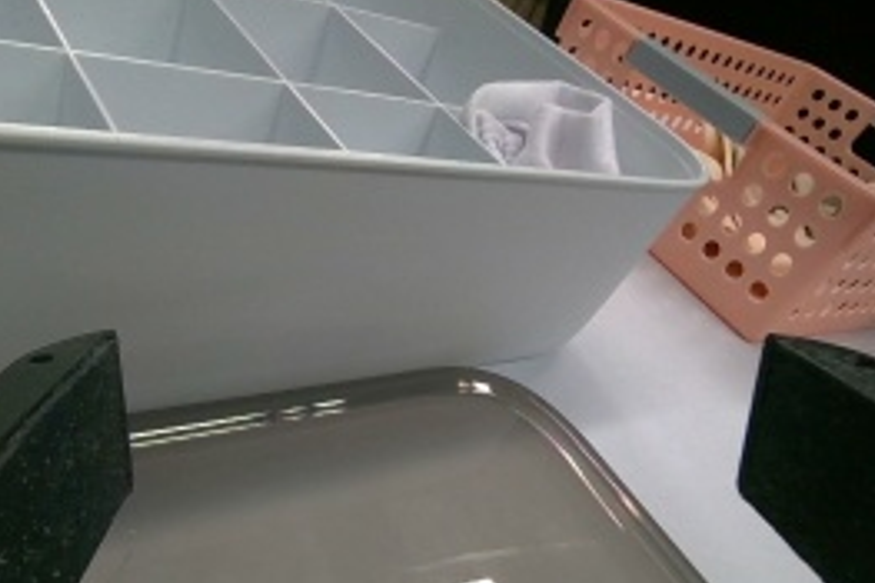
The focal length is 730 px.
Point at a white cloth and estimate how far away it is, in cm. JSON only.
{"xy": [540, 121], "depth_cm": 24.6}
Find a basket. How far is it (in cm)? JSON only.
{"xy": [806, 254], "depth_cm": 30.9}
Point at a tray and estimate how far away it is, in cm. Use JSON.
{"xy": [394, 514], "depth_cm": 17.7}
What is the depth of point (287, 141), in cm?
21.1
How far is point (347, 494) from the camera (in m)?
0.177
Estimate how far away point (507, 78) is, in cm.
29.8
